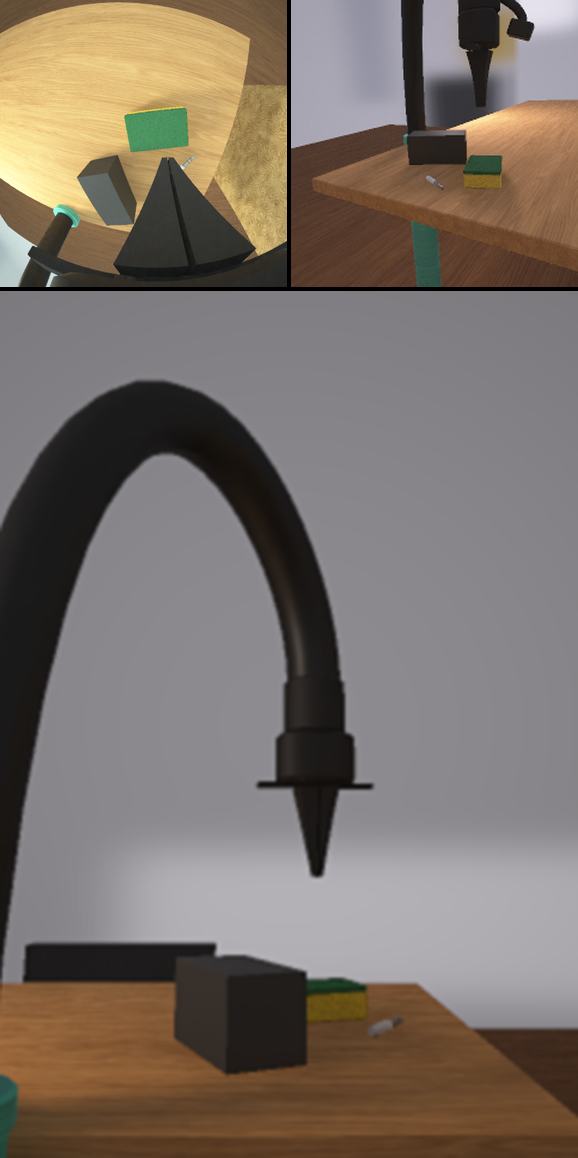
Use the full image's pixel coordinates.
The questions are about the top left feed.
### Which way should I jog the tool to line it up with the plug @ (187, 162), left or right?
right

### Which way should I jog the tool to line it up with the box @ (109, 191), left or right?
left

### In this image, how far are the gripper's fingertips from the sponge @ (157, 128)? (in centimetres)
10.4 centimetres

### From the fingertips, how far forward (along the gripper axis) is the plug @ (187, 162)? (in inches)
5.1 inches

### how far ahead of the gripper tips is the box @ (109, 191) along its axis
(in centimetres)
6.8 centimetres

